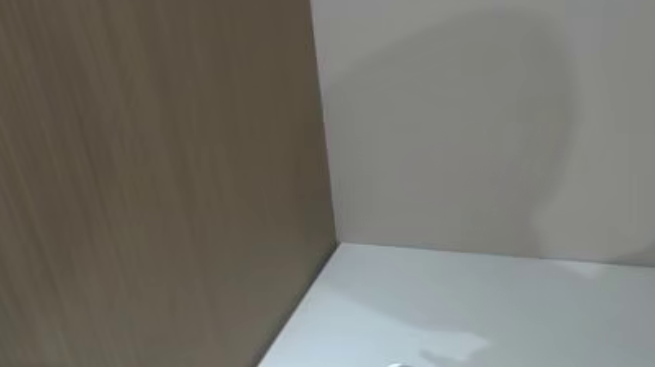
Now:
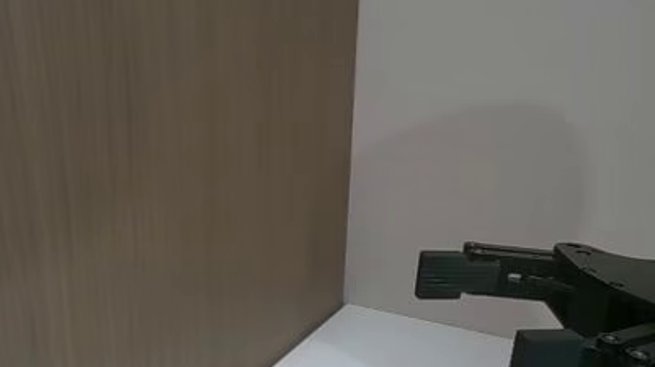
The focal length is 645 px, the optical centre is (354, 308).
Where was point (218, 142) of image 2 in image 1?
[182, 130]
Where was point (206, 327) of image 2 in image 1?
[209, 317]
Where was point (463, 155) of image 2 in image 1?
[440, 74]
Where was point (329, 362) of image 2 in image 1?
[336, 315]
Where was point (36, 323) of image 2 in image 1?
out of view
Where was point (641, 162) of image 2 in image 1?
[631, 55]
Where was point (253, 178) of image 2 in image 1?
[226, 153]
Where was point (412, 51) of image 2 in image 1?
out of view
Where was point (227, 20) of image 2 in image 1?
out of view
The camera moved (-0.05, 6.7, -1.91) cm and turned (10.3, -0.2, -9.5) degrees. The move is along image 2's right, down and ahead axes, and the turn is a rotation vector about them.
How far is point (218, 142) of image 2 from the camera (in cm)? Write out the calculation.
In image 1: (182, 130)
Lens distortion: small
Without the rotation = (182, 130) rotated by (-10.3, 0.2, 9.5) degrees = (212, 225)
Shift in y = 225 - 142 = 83 px
Pixels from centre = 225 - 308 = -83 px
Depth = (focal length * move down - pixels from centre * move ahead) / shift = (645 * 6.7 - (-83) * (-1.91)) / 83 = (4321.5 - 158.53) / 83 = 4162.97 / 83 = 50.2 cm
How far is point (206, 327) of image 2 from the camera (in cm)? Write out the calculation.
In image 1: (209, 317)
Lens distortion: small
Without the rotation = (209, 317) rotated by (-10.3, 0.2, 9.5) degrees = (200, 409)
Shift in y = 409 - 327 = 82 px
Pixels from centre = 409 - 308 = 101 px
Depth = (focal length * move down - pixels from centre * move ahead) / shift = (645 * 6.7 - 101 * (-1.91)) / 82 = (4321.5 - (-192.91)) / 82 = 4514.41 / 82 = 55.1 cm
